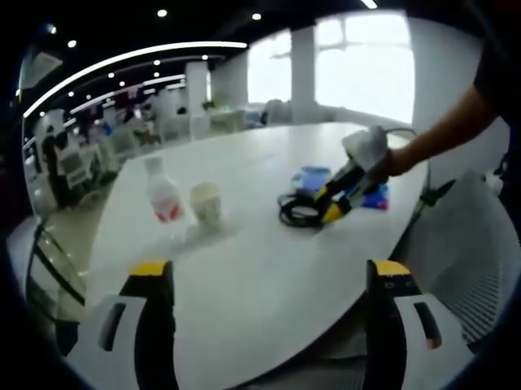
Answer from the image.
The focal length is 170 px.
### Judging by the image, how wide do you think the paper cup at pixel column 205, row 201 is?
5.7 centimeters

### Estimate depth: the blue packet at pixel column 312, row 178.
50.5 centimeters

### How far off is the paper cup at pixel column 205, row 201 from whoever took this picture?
30.1 centimeters

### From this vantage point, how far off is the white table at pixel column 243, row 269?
26.1 centimeters

